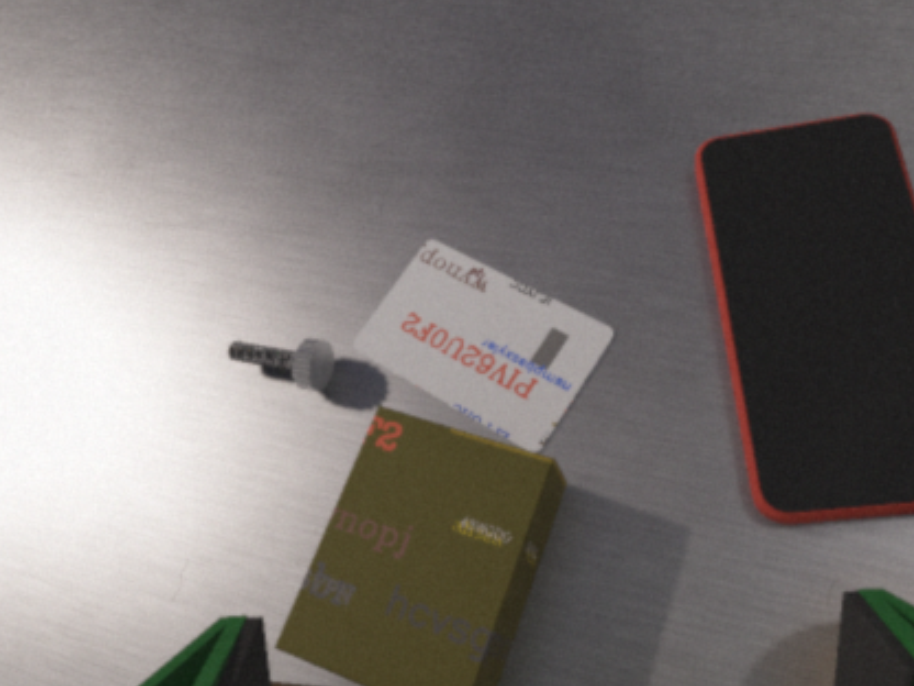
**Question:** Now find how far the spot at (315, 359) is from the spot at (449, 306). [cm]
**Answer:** Approx. 5.4 cm

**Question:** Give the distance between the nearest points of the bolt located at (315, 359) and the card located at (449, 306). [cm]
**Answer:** Approx. 0.8 cm

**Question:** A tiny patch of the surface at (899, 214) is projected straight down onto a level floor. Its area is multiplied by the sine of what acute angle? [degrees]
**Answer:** Approx. 90°

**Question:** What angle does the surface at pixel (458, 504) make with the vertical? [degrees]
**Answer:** Approx. 90°

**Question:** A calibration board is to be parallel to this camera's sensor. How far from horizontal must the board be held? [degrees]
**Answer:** Approx. 29°

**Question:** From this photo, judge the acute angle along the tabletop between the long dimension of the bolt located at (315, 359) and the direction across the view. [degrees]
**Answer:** Approx. 16°

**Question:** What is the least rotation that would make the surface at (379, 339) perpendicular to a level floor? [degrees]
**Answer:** Approx. 90°

